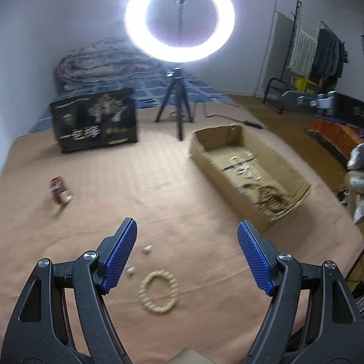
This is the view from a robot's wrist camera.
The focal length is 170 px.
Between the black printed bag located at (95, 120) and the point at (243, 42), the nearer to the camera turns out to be the black printed bag located at (95, 120).
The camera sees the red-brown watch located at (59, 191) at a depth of 265mm.
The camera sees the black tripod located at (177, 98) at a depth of 433mm.
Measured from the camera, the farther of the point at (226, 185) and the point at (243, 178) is the point at (243, 178).
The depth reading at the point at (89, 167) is 371mm.
